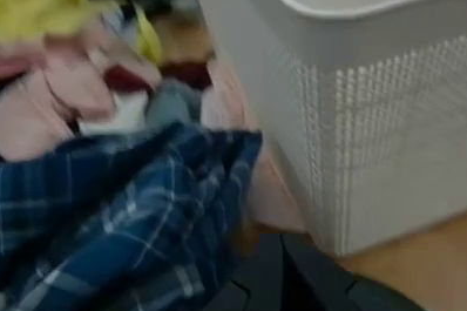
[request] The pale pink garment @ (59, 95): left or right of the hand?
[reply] Left.
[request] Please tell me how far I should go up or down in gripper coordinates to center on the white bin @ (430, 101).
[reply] 28 mm up.
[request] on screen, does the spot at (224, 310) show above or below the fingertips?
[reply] Below.
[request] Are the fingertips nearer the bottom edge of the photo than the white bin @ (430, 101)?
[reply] Yes.
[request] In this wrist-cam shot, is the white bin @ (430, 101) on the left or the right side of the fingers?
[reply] Right.
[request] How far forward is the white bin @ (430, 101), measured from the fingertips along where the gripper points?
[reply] About 99 mm.
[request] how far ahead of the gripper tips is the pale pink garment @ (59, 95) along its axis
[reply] About 259 mm.
